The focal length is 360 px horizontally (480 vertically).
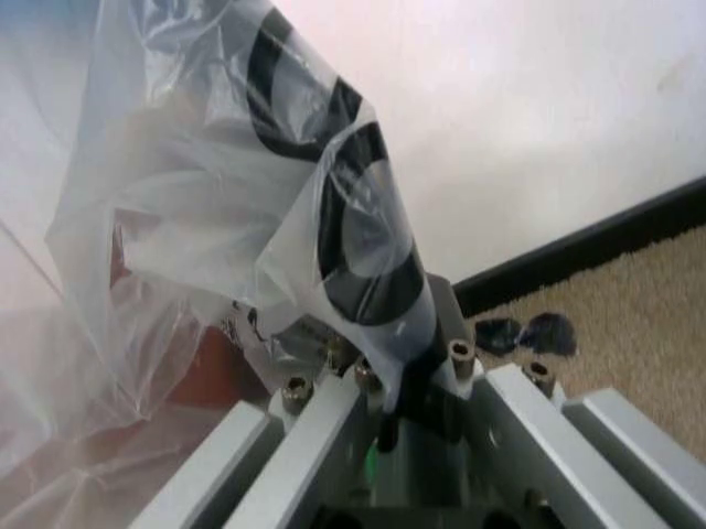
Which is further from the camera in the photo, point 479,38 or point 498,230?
point 498,230

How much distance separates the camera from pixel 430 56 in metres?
0.359

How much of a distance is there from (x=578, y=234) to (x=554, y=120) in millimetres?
124

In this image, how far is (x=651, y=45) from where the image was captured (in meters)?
0.342

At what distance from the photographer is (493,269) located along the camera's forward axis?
0.473 meters

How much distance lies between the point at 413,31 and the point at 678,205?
347 mm

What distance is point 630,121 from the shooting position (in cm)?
37.6

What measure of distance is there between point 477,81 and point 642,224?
251mm

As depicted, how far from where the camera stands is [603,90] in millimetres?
363

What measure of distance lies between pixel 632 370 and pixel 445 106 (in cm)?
28.5

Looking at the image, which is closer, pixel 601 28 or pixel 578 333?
pixel 601 28

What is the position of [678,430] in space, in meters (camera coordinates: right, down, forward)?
(0.299, 0.112, 0.323)

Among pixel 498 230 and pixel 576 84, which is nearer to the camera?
pixel 576 84

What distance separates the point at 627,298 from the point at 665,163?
0.388ft

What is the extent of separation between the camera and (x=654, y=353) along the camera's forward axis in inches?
14.51

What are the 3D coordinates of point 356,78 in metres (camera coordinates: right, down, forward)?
(0.007, -0.146, 0.373)

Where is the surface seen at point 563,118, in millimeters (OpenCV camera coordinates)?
(227, -118, 379)

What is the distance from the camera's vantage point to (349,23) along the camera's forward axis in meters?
0.350

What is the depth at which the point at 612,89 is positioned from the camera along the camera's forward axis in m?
0.363

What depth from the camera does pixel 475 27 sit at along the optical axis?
0.344m

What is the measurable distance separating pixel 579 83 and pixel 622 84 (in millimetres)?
42
